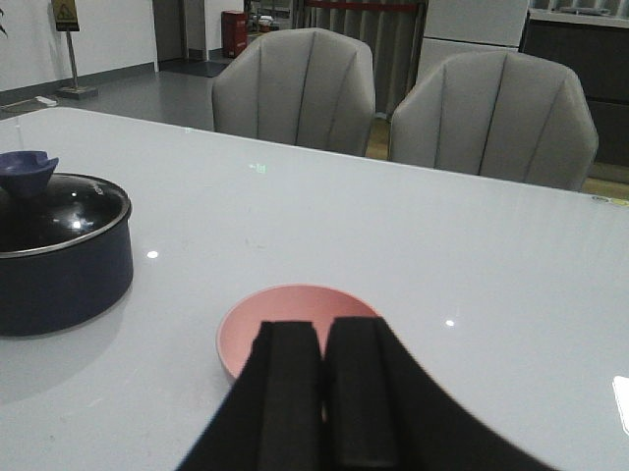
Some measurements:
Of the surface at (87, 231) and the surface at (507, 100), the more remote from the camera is the surface at (507, 100).
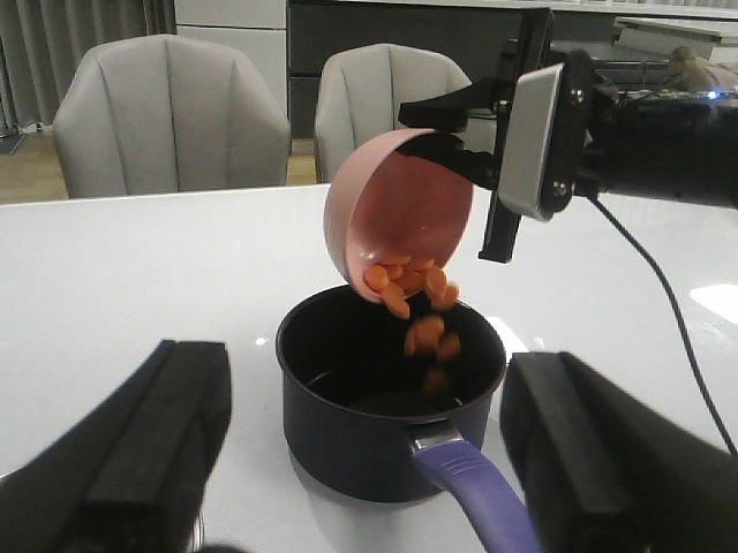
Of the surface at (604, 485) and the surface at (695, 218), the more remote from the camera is the surface at (695, 218).
